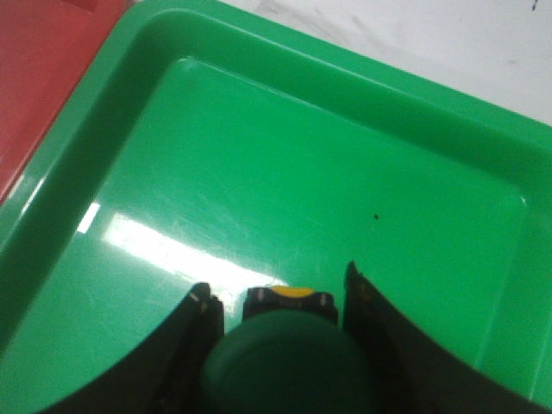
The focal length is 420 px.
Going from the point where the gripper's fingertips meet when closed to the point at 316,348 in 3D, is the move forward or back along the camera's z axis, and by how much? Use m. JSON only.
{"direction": "back", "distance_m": 0.029}

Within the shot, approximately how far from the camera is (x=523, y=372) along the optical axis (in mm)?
191

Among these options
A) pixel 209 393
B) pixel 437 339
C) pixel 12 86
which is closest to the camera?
pixel 209 393

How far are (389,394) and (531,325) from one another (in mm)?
152

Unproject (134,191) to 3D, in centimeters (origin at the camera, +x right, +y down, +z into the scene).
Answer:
(-7.7, -0.3, 23.6)

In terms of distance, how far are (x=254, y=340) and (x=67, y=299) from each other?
0.555 feet

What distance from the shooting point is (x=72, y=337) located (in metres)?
0.22

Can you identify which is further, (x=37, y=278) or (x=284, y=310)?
(x=37, y=278)

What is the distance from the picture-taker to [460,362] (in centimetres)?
7.4

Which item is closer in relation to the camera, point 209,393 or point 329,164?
point 209,393

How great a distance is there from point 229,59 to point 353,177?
0.319 feet

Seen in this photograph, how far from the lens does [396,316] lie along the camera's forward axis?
0.295ft

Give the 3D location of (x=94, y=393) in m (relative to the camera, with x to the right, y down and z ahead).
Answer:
(-0.028, 0.031, 0.067)

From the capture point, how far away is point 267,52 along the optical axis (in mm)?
230

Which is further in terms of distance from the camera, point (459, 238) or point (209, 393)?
point (459, 238)

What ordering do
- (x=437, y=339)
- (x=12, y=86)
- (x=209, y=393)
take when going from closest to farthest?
1. (x=209, y=393)
2. (x=437, y=339)
3. (x=12, y=86)

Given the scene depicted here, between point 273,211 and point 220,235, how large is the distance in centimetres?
3.2

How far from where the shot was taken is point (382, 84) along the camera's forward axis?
0.723 ft

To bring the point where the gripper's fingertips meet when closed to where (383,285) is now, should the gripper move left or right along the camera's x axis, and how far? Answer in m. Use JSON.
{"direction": "right", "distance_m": 0.055}

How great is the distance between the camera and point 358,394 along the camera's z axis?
0.09 meters

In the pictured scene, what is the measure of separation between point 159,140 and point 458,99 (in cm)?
16.3

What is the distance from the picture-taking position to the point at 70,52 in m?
0.23

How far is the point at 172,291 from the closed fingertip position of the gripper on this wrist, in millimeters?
122

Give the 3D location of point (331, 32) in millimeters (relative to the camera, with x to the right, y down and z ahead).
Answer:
(36, -102, 264)

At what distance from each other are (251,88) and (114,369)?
0.20 meters

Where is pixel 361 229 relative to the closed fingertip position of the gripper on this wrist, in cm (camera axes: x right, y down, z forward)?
(4.5, -1.4, 11.5)

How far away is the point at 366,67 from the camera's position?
0.22 m
